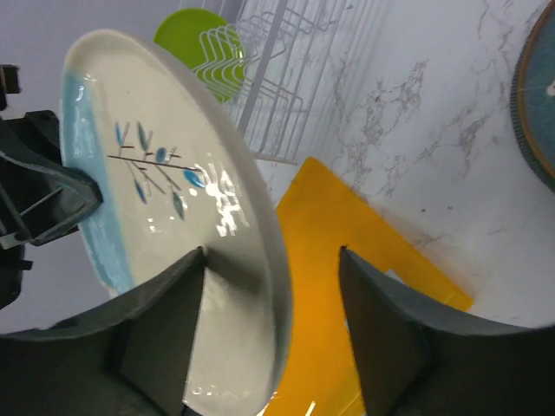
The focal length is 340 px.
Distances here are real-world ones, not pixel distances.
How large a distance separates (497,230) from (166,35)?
1.694ft

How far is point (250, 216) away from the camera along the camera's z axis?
0.373 feet

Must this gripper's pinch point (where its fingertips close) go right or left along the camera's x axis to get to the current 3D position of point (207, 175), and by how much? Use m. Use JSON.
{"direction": "left", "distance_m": 0.024}

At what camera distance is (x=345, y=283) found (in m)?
0.136

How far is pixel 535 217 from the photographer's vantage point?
237mm

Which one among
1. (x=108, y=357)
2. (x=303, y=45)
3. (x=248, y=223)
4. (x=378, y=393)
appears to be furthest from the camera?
(x=303, y=45)

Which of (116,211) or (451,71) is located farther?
(451,71)

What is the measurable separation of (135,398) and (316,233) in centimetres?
32.0

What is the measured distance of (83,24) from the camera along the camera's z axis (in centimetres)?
56.3

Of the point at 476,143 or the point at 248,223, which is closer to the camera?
the point at 248,223

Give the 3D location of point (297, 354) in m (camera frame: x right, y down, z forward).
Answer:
(0.023, 0.162, 0.374)

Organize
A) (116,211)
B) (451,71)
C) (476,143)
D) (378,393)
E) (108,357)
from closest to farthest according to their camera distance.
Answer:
(108,357) < (378,393) < (116,211) < (476,143) < (451,71)

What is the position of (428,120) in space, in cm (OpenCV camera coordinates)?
(14.2, -8.2, 31.2)

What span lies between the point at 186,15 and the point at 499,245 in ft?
1.722

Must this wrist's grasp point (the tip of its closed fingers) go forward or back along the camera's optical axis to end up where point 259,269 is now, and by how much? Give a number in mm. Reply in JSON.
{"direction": "back", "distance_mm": 30}

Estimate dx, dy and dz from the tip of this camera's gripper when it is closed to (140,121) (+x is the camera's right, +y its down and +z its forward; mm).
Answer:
(-61, -61, 8)

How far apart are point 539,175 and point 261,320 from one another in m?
0.212

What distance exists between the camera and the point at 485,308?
0.817ft

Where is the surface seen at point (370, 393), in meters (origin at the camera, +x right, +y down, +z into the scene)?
(0.029, 0.056, 0.102)

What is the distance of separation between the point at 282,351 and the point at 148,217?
0.104 meters

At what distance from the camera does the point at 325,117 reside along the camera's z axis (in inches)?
16.32

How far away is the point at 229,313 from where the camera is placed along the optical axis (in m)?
0.144

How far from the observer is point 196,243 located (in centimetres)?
14.8

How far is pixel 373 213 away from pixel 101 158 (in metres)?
0.243

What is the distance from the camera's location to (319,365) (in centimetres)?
34.8

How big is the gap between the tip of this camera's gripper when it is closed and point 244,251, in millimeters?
28

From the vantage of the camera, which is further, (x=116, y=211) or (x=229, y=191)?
(x=116, y=211)
